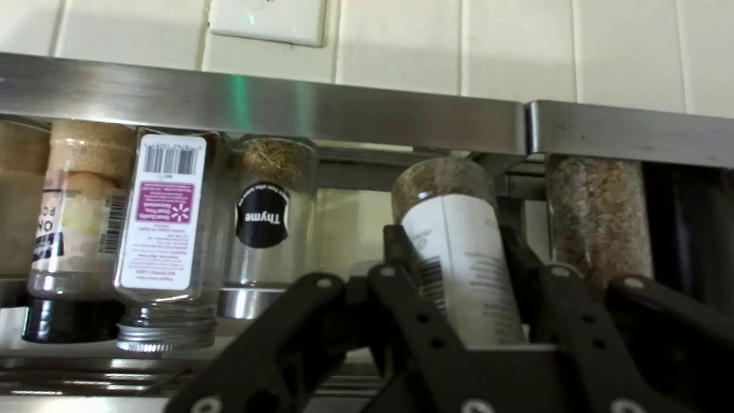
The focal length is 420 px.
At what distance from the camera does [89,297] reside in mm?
190

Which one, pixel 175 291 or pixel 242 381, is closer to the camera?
pixel 242 381

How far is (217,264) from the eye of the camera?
196 millimetres

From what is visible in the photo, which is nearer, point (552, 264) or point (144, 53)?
point (552, 264)

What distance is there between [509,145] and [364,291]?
98 mm

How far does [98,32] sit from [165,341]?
0.637 feet

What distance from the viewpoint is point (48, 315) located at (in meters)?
0.184

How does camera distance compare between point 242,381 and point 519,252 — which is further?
point 519,252

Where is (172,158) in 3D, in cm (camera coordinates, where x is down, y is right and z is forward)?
(-2.3, -9.1, 19.3)

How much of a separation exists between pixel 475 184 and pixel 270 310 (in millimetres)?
90

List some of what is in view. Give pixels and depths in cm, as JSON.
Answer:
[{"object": "bottom shelf", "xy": [367, 115], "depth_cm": 17.4}, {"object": "Thyme jar", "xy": [266, 214], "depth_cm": 19.4}]

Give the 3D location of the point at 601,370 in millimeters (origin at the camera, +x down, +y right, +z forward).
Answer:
(30, 43, 78)

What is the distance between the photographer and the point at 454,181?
0.515 ft

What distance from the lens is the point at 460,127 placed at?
178mm

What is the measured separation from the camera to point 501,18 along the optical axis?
291 mm

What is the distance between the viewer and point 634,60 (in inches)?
11.73

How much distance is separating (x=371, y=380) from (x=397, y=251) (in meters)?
0.116

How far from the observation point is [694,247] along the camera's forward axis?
0.670 feet
